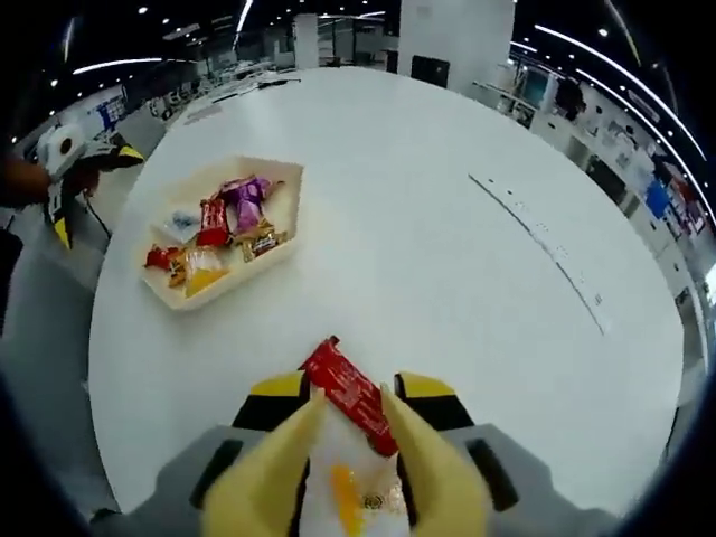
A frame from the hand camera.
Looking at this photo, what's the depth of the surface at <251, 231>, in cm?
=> ~20.5 cm.
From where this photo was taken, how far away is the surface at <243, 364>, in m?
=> ~0.153 m.
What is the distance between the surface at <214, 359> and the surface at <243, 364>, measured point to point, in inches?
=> ~1.1 in.
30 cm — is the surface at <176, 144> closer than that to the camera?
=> No.
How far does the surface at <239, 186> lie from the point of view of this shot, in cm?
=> ~22.9 cm.
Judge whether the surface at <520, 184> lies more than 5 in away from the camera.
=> Yes.
